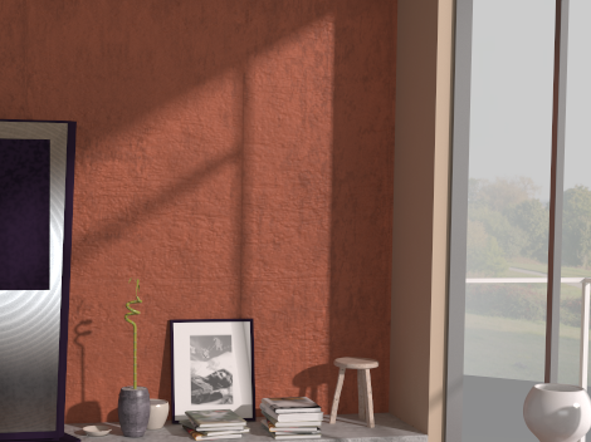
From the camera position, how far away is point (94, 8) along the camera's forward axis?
581cm

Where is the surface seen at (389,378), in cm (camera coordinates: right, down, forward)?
(53, 89, 633)

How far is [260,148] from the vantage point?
239 inches

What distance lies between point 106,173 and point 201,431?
1442 millimetres

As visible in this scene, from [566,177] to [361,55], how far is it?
54.9 ft

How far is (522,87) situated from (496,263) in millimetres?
3567

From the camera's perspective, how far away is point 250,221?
6081mm

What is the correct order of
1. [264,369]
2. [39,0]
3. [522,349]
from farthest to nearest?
1. [522,349]
2. [264,369]
3. [39,0]

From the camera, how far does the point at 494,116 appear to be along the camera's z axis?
22.8m

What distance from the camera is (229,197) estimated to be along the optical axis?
6043mm

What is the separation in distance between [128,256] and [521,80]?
1772cm

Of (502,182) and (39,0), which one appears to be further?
(502,182)

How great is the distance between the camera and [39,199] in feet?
17.6

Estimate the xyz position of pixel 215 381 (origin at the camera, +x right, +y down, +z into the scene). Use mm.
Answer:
(-431, 865, 5984)

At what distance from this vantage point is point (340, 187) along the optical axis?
621 centimetres

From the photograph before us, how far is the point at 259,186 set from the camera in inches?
240

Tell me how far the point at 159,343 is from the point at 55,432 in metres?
0.83

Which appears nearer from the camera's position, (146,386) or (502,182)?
(146,386)

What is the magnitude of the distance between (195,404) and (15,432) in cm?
103

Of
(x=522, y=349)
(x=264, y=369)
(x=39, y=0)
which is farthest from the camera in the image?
(x=522, y=349)

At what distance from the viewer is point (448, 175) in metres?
5.75

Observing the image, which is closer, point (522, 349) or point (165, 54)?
point (165, 54)

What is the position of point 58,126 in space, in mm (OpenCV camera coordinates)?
(-1155, -463, 5401)
